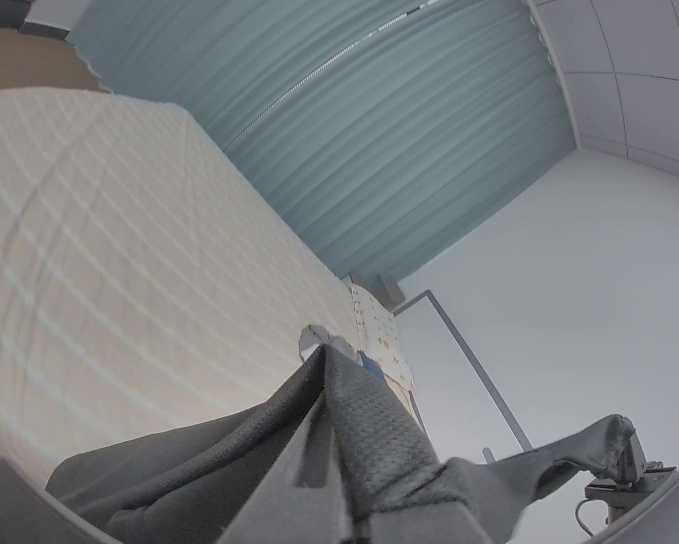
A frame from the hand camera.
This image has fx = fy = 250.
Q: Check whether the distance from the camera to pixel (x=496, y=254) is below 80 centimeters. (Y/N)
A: N
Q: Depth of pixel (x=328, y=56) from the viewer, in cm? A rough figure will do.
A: around 124 centimeters
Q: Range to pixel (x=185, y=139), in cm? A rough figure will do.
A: around 95 centimeters
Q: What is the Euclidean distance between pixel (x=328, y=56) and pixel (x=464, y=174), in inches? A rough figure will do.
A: around 51 inches
